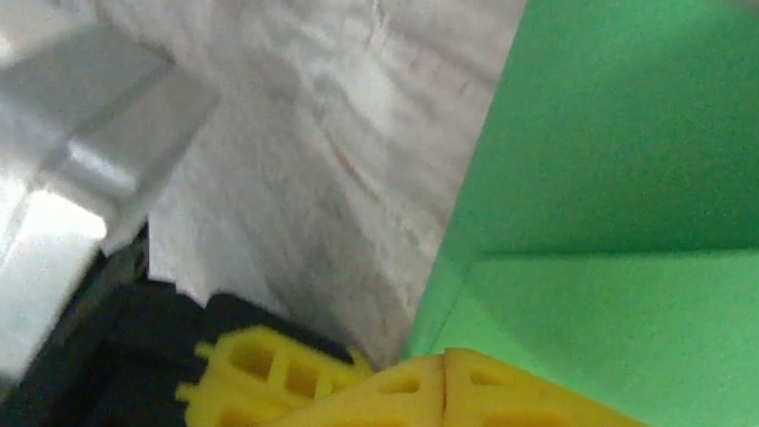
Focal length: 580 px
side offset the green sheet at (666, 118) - 0.036 m to the right
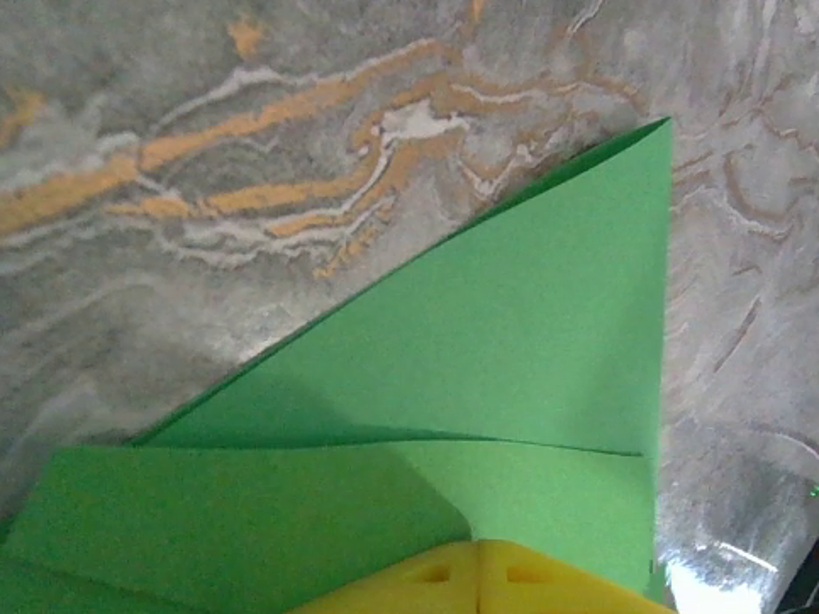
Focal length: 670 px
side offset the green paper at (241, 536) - 0.023 m to the left
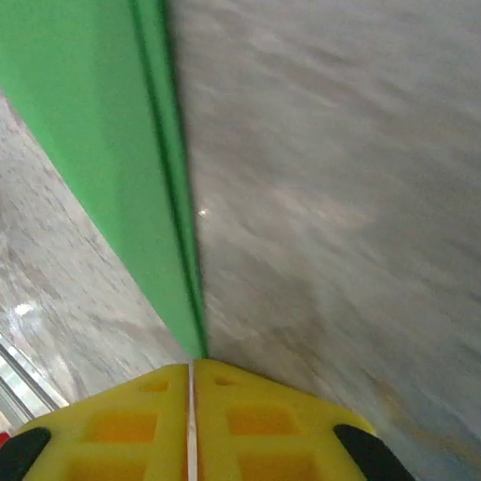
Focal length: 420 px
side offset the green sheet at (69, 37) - 0.027 m to the left
